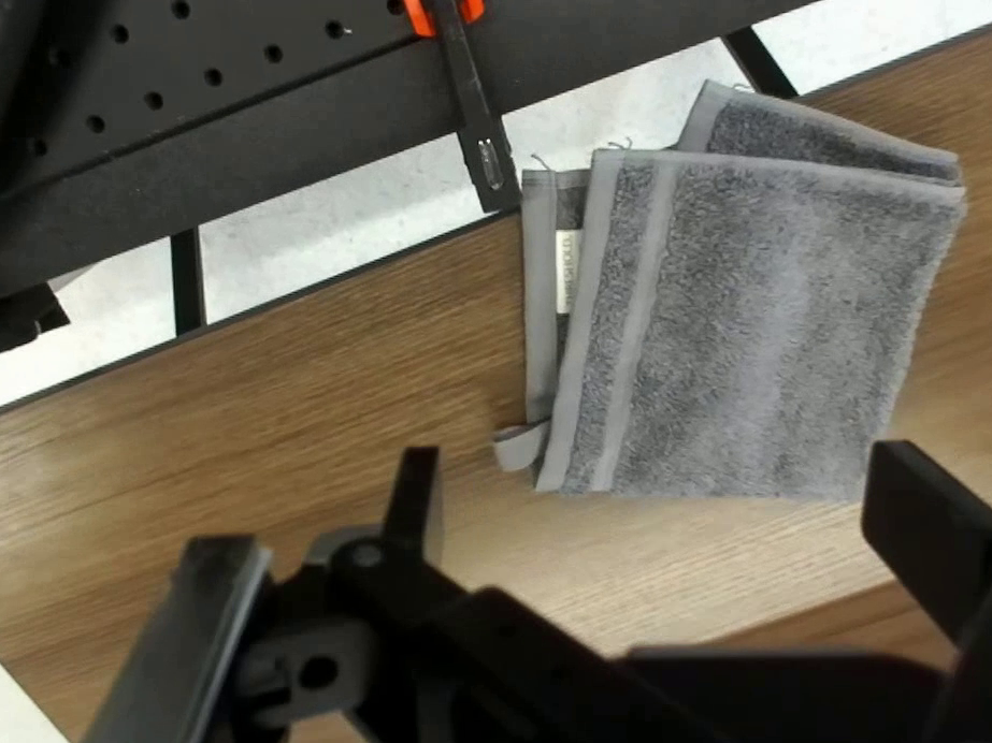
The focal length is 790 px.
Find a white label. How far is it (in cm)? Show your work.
Pixel: (570, 237)
Opposite edges: (569, 230), (569, 312)
Apparent size = 312 - 230 = 82 px
Physical size ~ 3.7 cm
Distance = focal length * physical size / apparent size = 790 * 3.7 / 82 = 35.6 cm
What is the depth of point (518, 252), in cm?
36.4
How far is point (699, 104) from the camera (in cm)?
33.2
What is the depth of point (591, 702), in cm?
7.8
